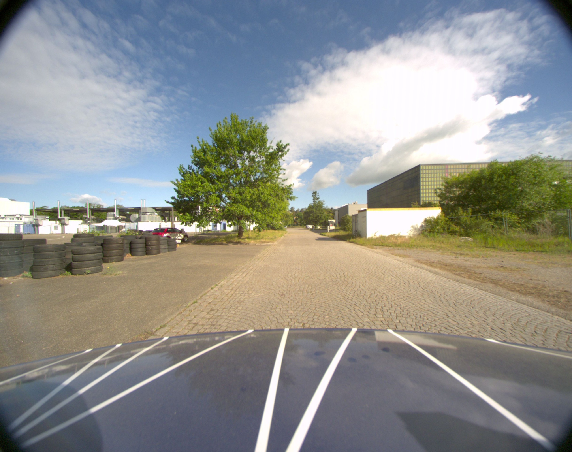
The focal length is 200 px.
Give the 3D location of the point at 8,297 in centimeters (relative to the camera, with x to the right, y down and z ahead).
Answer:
(-650, 161, 469)

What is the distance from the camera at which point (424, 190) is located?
30.3 m

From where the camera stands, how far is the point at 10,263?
591 centimetres

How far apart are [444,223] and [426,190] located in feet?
55.8

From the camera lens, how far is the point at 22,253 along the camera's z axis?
636 cm

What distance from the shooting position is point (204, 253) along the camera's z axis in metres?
12.1

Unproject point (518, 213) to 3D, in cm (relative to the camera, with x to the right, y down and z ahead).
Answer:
(1817, -116, 1579)

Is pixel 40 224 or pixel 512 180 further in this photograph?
pixel 40 224

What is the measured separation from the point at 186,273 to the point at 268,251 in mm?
6498

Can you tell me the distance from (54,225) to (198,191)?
2839 inches

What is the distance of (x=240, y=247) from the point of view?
1510cm

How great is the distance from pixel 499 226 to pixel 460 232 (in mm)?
3446

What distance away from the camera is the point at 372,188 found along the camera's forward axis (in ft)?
163

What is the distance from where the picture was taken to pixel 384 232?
17.0 meters

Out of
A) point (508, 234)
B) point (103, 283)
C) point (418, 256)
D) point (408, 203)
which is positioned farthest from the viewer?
point (408, 203)

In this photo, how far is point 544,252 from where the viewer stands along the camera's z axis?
9461 mm

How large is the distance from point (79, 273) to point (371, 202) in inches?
2095

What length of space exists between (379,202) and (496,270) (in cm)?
4188

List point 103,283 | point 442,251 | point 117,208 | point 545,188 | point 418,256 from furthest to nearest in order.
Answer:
point 117,208, point 545,188, point 442,251, point 418,256, point 103,283

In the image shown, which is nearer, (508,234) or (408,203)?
(508,234)

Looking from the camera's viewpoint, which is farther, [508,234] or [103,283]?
[508,234]

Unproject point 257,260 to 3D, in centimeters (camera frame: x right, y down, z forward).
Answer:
(-139, 154, 942)

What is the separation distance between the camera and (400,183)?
121ft
